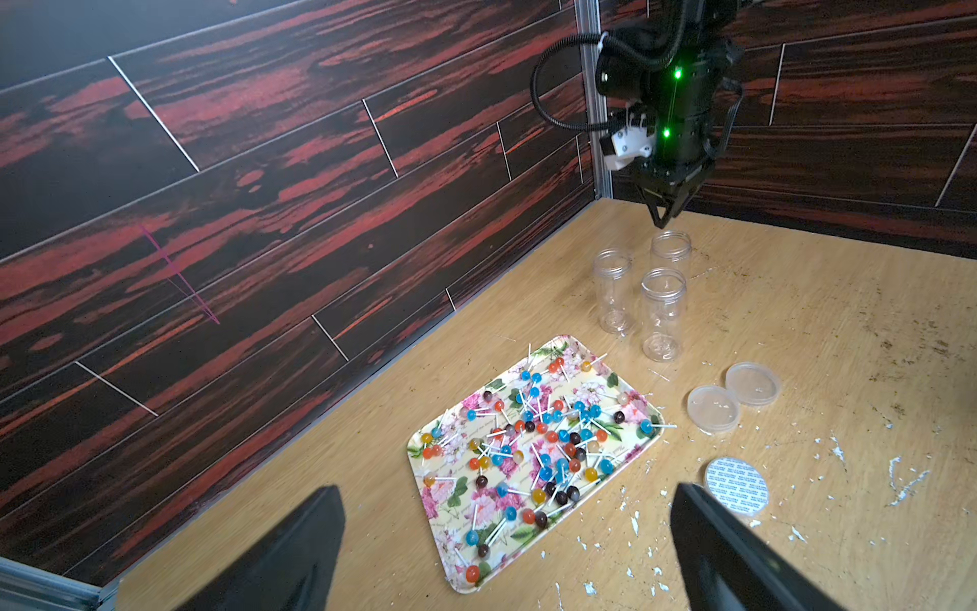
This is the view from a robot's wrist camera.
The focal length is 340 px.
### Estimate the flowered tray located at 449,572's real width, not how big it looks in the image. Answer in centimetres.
about 20.7 centimetres

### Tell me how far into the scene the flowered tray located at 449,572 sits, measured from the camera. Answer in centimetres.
about 36.6 centimetres

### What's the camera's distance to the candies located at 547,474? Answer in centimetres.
about 41.0 centimetres

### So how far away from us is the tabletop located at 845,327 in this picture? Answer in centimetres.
about 44.2 centimetres

